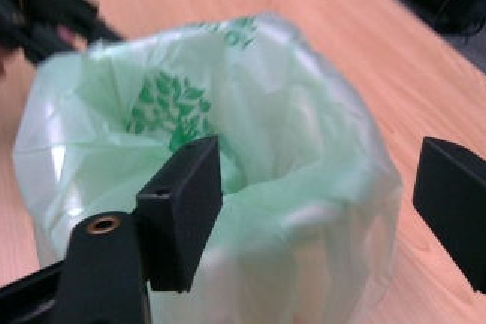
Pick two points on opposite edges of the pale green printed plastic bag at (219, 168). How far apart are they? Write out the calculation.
Actual size ≈ 16.0 cm
Opposite edges: (17, 168), (395, 168)
Size in pixels = 395 - 17 = 378 px
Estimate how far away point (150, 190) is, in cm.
6.9
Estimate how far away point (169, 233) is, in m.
0.07
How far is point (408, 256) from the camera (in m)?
0.28
